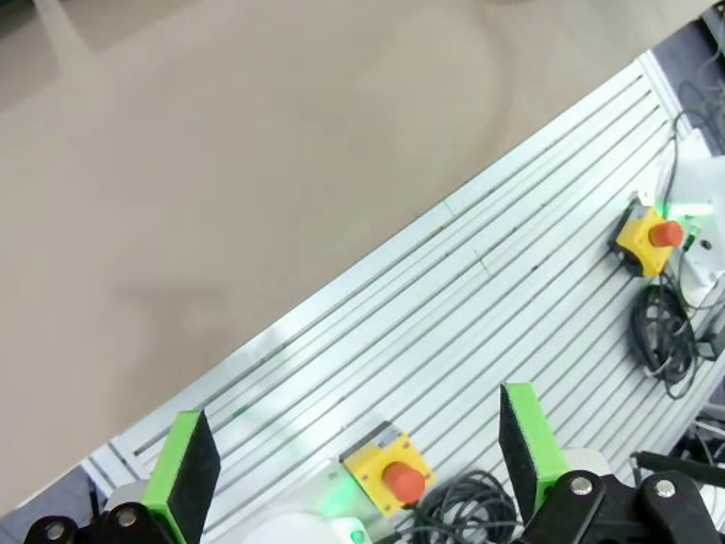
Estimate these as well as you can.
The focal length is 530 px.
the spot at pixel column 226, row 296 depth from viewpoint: 42.4cm
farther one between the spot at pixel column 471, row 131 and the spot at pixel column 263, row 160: The spot at pixel column 471, row 131
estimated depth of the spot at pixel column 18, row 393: 36.4cm
